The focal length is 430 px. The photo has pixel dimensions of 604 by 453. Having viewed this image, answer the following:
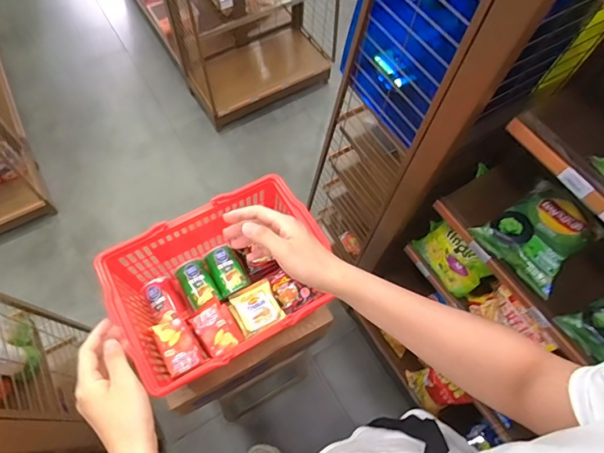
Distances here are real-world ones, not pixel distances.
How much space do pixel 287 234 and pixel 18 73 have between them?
2.328m

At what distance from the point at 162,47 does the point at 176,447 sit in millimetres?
1902

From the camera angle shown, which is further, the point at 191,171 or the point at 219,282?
the point at 191,171

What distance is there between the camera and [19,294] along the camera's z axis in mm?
1758

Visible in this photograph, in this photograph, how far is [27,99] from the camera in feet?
6.719

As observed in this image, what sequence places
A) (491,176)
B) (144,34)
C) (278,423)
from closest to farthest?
(491,176), (278,423), (144,34)

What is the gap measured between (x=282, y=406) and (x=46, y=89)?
1.898 metres

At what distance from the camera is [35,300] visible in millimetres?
1762

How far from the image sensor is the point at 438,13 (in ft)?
1.879

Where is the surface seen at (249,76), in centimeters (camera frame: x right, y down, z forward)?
(-26.1, -74.4, 210.4)

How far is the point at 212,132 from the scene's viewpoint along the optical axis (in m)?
2.059

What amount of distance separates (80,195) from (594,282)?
183.6 cm

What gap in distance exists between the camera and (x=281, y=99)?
214.0 cm

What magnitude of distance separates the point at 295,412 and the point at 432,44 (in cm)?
134.5

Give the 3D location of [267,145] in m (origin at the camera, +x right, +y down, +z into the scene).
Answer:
(-0.173, -0.398, 2.085)

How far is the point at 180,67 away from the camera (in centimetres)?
205.6

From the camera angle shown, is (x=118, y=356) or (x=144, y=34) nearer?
(x=118, y=356)

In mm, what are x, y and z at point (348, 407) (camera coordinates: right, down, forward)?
(175, 686, 1631)

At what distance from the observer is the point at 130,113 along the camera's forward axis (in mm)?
2041

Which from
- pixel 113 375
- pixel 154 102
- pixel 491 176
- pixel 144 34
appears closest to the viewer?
pixel 113 375

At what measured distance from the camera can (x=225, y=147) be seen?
2.035 meters

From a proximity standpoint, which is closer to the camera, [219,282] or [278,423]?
[219,282]

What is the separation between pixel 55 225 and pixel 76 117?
574 millimetres
